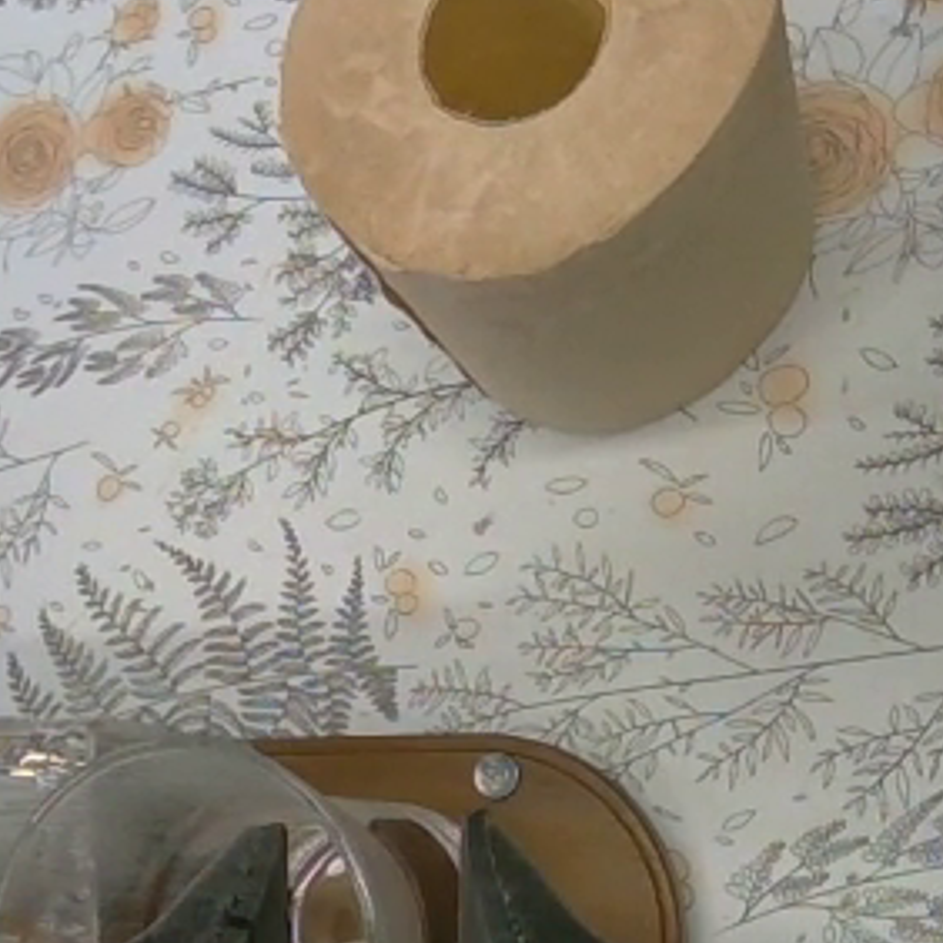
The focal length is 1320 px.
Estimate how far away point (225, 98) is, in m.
0.422
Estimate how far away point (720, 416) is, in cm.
35.1
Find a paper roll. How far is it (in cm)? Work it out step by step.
Pixel: (573, 55)
Endpoints: (285, 142), (800, 142)
Span in pixels = 800 - 285 = 515 px
Physical span ≈ 11.3 cm
Depth = focal length · physical span / span in pixels = 1320 · 11.3 / 515 = 29.0 cm
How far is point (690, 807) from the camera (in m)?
0.341
